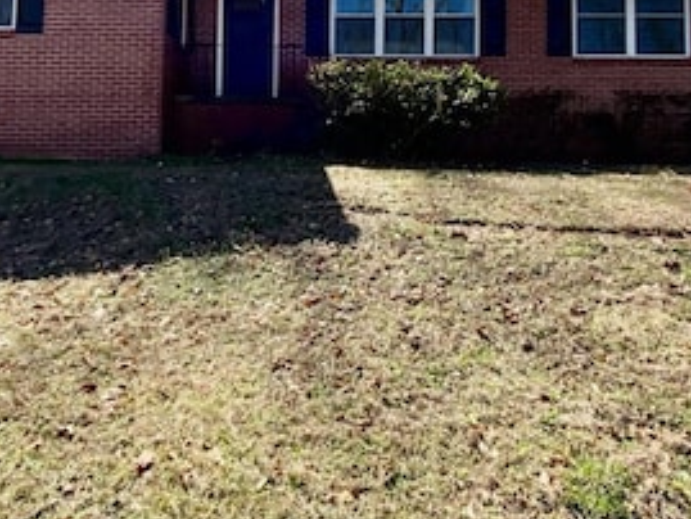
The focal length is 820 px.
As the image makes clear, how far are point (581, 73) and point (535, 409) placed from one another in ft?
30.1

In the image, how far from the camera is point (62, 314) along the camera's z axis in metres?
5.16

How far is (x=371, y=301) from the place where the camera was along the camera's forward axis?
525 cm

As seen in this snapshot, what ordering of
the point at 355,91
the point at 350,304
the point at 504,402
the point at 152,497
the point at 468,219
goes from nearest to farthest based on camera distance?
the point at 152,497
the point at 504,402
the point at 350,304
the point at 468,219
the point at 355,91

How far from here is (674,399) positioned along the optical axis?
4.18 meters

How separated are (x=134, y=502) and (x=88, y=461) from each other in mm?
375

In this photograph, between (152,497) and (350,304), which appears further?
(350,304)

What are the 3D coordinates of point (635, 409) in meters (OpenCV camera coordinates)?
(1.35, 0.68, 4.09)

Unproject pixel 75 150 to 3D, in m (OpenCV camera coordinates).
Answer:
(-3.37, -1.37, 9.95)

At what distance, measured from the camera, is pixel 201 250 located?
6232mm

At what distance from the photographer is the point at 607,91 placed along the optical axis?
1209cm

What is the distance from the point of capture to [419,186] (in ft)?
27.1

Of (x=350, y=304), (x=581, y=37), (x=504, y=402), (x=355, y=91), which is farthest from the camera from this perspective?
(x=581, y=37)

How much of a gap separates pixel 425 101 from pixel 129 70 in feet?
12.0

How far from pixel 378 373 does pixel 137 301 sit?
1.82 metres

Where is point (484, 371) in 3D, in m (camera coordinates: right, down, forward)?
(0.70, 0.55, 4.41)

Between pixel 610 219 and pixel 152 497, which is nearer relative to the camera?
pixel 152 497

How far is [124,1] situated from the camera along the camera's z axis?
31.7ft

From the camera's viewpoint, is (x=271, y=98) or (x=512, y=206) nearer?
(x=512, y=206)

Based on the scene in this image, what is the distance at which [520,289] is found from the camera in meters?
5.46

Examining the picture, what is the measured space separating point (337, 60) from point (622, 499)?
865 cm

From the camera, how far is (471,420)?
397 cm

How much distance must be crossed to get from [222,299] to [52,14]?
6188 mm
